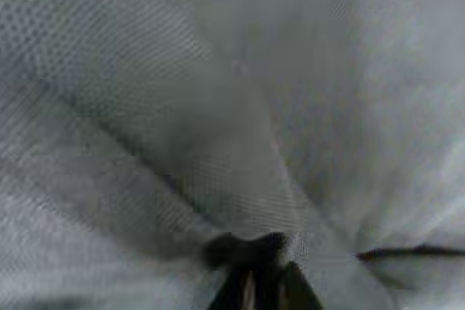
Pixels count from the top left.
### For the fingers to point straight at the garment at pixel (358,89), how much horizontal and vertical travel is needed? Report lengths in cm. Digits only. Count right and up as positive.
[3.2, 2.9]

### How far is the garment from me, looking through this camera? Report lengths in cm. Digits only.
13.7

